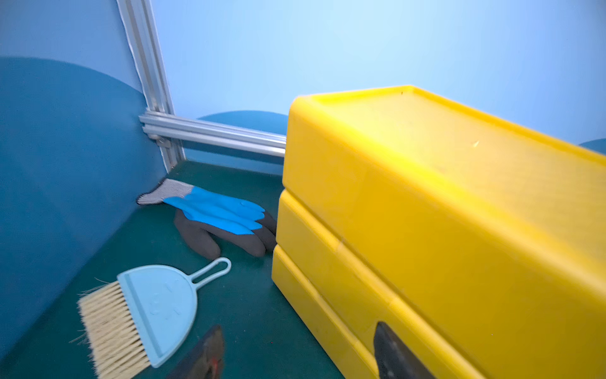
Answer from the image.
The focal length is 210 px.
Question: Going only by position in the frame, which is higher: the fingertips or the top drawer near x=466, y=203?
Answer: the top drawer near x=466, y=203

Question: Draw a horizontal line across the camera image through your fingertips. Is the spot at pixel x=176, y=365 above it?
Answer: no

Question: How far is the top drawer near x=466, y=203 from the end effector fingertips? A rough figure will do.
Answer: 0.09 m

